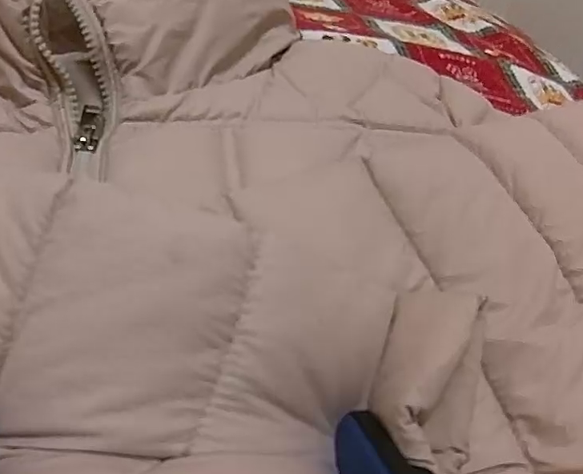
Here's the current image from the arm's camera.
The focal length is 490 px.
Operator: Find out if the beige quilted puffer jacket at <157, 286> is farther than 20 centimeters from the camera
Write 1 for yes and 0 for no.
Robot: 0
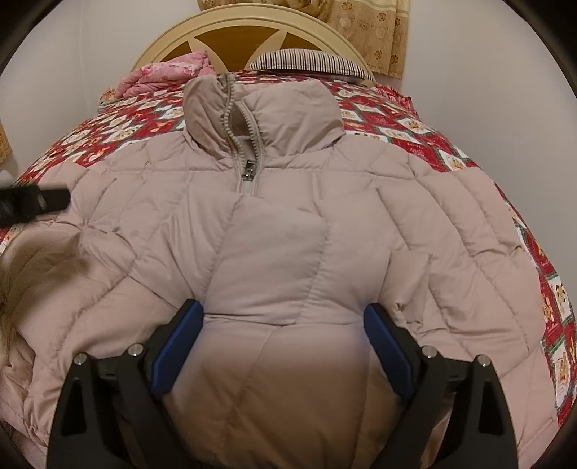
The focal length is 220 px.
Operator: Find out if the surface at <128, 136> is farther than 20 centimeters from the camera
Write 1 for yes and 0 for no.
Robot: 1
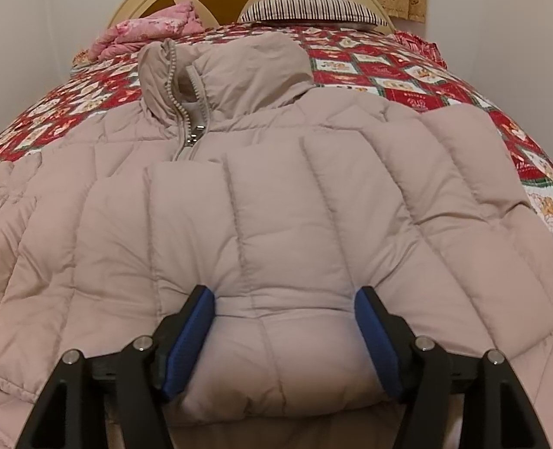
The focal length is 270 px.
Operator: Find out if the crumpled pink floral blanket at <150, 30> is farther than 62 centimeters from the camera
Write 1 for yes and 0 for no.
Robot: 1
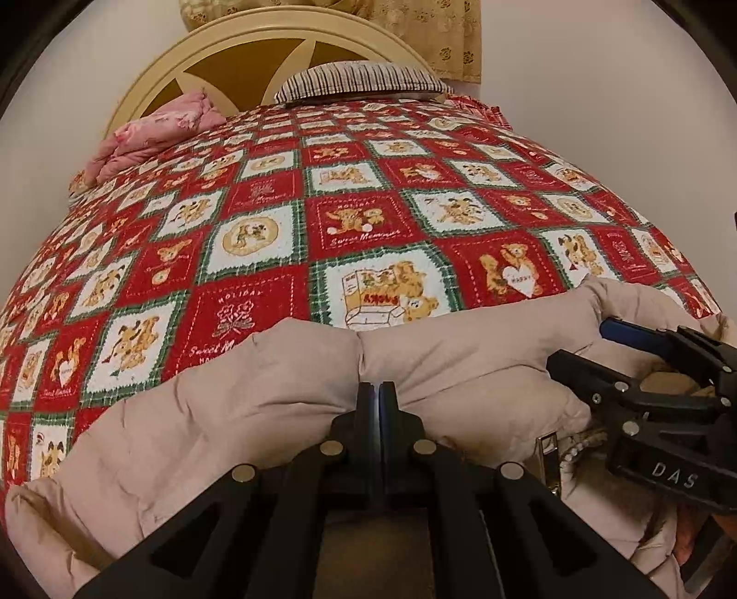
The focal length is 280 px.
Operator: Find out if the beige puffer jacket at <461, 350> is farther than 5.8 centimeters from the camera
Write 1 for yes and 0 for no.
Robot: 1
